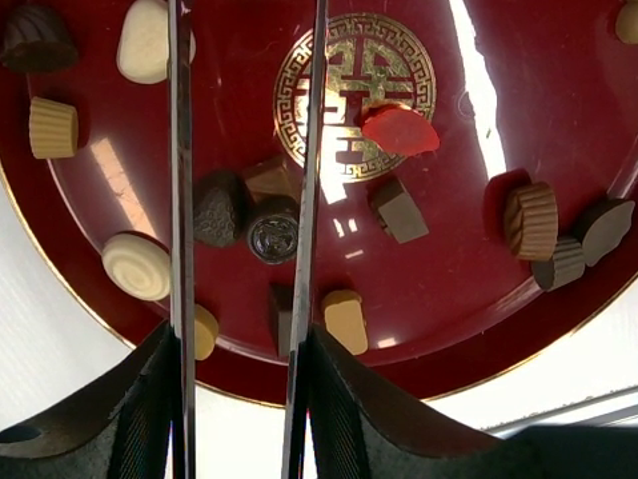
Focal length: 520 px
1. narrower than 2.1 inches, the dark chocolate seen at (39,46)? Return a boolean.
true
